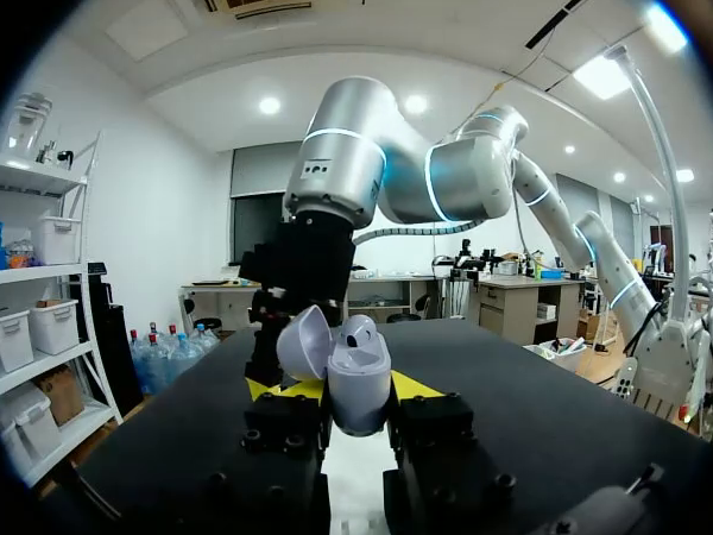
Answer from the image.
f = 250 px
(1) I want the one farther from the camera, the spot at pixel (442, 73) or the open case at (358, 381).
Solution: the spot at pixel (442, 73)
(2) Need the closer of the spot at pixel (216, 86) and the spot at pixel (450, 96) to the camera.
Solution: the spot at pixel (216, 86)
(3) Tell me which of the spot at pixel (208, 423) and the spot at pixel (504, 95) sits nearer to the lens.
Solution: the spot at pixel (208, 423)
(4) Depth of the spot at pixel (440, 283) from the viewer? Give it in feet. Round it.
Solution: ~8 ft
(5) How far would I have to move to get from the spot at pixel (271, 410) to the spot at pixel (450, 96) in a straight line? Give it in feet. Round it.
Solution: ~9 ft
(6) What's the distance between the open case at (358, 381) and the spot at pixel (442, 73)? Give it in feet. Round it.
Solution: ~8 ft
